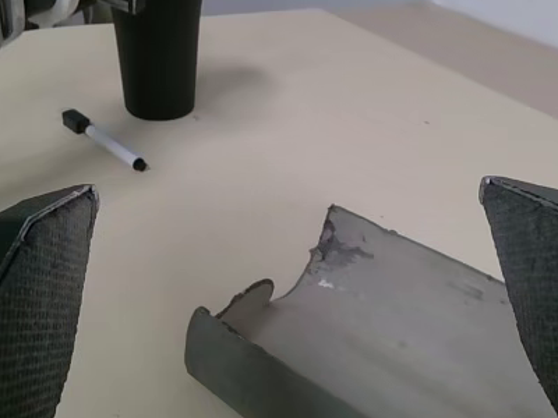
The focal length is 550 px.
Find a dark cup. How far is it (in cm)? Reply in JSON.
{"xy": [170, 77], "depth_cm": 43.3}
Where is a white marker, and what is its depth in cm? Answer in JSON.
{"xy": [77, 121], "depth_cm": 41.8}
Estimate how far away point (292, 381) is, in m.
0.193
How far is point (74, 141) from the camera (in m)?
0.412
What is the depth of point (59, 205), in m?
0.084
